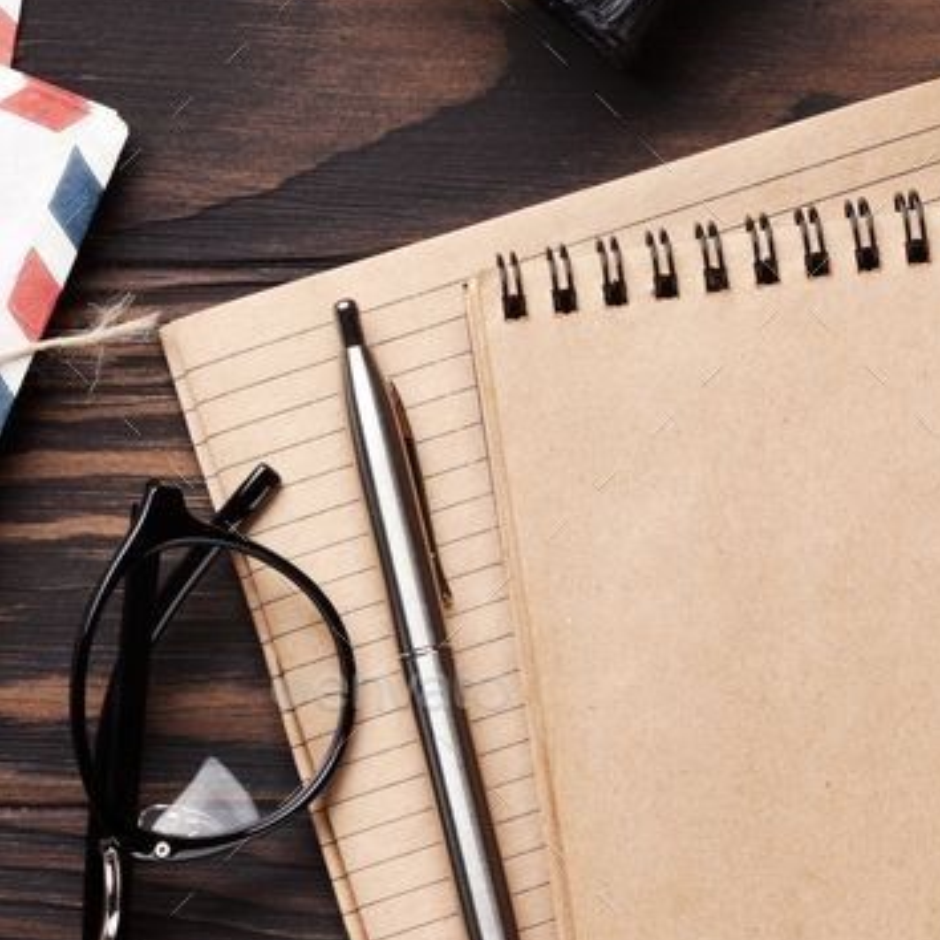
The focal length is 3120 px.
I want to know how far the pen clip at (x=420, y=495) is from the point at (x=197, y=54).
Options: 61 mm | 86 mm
86 mm
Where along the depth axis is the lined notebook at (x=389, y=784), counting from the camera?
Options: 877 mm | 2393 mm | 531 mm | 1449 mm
531 mm
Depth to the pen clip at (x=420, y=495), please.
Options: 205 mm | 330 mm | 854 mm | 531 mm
531 mm
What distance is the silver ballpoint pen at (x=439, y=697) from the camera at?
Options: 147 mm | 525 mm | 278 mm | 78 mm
525 mm
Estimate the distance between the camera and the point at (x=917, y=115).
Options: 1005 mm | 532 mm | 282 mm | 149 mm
532 mm
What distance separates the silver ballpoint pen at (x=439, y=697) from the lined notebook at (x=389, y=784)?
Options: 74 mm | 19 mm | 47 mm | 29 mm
19 mm
